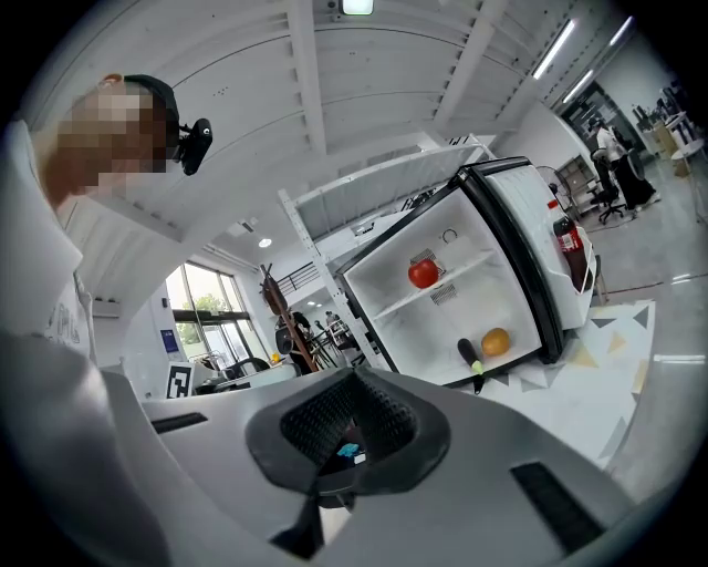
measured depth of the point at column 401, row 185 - 1.37 meters
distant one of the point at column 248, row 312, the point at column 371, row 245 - the point at column 248, row 312
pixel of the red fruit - column 424, row 274
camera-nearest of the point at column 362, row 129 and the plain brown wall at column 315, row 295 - not in frame
